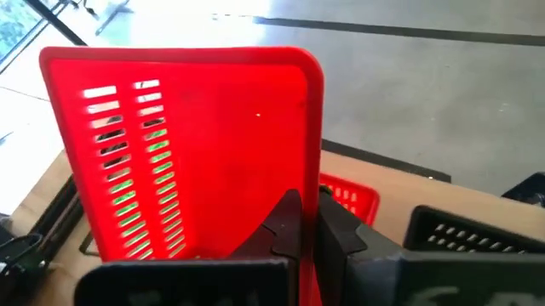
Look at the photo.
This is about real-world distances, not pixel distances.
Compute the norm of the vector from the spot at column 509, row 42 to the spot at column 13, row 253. Straight line: 7.2 ft.
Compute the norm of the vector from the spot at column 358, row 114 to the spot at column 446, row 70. Straight line: 1.8 ft.
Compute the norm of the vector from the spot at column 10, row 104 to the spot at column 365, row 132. Straight line: 10.4 ft.
